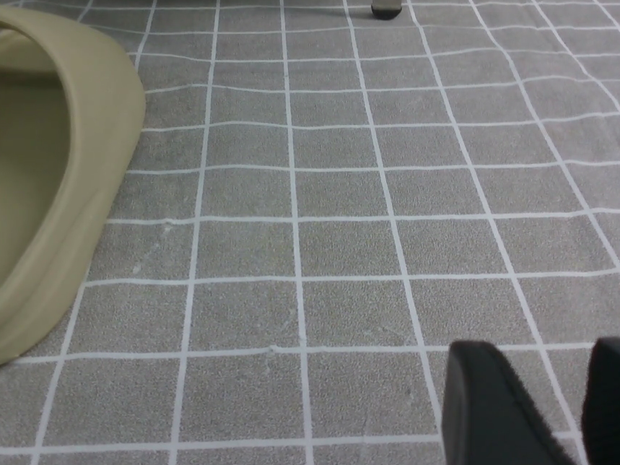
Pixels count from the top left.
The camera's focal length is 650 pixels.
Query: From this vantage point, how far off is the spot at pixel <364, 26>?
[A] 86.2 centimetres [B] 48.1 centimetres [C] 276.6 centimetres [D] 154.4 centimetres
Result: [B]
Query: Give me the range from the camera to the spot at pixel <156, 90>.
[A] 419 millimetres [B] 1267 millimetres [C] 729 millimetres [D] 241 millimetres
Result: [A]
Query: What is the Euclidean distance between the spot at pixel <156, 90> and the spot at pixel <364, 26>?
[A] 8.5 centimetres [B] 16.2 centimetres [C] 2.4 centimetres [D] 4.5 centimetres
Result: [B]
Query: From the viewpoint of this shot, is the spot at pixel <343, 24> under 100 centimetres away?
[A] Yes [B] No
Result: [A]
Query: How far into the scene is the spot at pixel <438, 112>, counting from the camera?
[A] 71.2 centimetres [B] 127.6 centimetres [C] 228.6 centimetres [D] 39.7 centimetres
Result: [D]
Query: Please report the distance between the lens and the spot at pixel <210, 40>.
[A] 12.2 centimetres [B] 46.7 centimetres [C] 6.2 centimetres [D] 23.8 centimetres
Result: [B]
